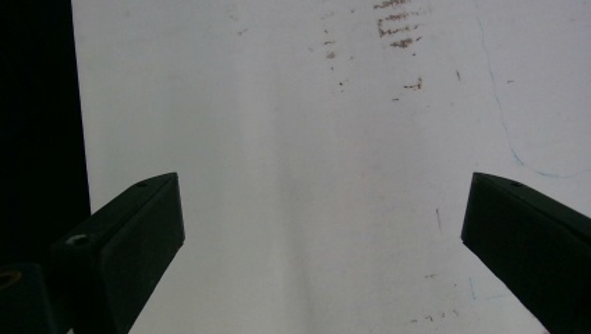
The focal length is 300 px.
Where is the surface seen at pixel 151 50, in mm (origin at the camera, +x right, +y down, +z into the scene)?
(-106, -86, 222)

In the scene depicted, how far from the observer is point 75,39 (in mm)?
223

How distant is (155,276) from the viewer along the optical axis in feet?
0.257

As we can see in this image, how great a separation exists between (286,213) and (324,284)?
5.4cm

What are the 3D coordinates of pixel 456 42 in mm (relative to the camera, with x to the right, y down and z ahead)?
(121, -93, 226)

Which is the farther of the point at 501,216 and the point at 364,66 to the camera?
the point at 364,66

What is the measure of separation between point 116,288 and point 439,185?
207 millimetres

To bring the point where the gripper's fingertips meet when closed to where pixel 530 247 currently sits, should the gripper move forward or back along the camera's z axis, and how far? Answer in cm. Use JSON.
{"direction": "back", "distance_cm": 3.9}

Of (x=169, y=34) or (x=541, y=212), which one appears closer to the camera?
(x=541, y=212)

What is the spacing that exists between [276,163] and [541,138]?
0.194 meters

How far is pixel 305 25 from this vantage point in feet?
0.740

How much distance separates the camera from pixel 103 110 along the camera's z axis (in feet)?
0.713

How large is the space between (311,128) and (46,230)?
0.648ft

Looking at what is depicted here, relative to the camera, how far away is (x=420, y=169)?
21.6cm

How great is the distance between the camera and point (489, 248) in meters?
0.087

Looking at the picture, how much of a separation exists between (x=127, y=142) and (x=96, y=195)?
0.042 meters

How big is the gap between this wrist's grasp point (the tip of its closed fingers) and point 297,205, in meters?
0.102

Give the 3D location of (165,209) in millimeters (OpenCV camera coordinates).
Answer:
(-37, 12, 85)

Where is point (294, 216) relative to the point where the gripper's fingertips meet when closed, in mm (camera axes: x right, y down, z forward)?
(-9, 28, 98)

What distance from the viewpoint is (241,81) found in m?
0.221

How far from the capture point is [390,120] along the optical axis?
0.219 metres

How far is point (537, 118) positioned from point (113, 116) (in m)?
0.309

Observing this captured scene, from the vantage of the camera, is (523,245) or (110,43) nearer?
(523,245)

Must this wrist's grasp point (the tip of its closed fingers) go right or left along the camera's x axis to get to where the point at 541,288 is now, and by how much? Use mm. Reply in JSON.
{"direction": "right", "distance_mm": 49}

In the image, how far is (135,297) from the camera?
2.71 inches
